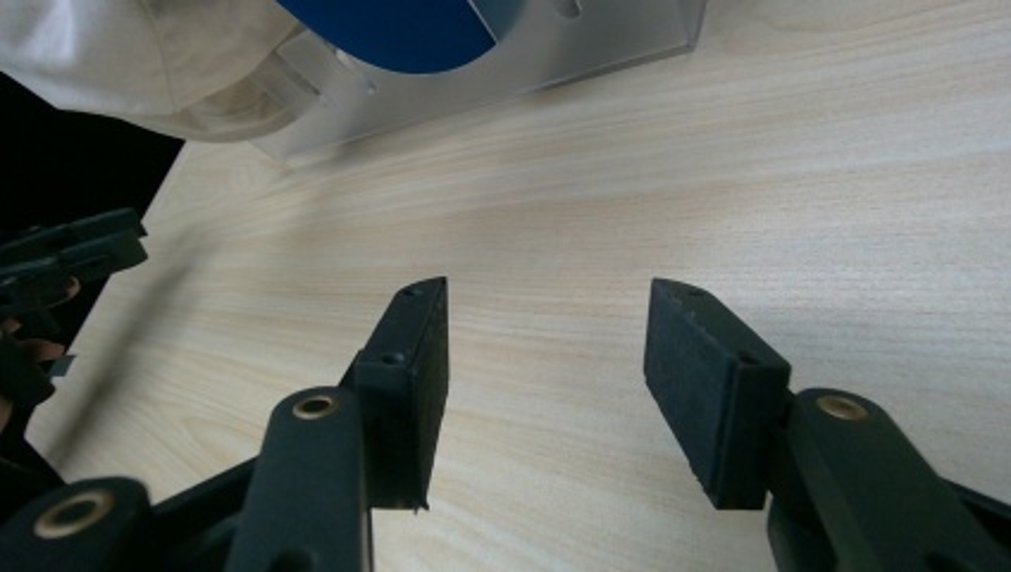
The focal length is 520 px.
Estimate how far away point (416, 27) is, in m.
0.202
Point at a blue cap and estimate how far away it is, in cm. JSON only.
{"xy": [394, 27], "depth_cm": 20.2}
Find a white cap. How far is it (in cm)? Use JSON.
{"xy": [153, 58], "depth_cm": 20.3}
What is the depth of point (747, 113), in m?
0.160
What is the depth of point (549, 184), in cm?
19.8
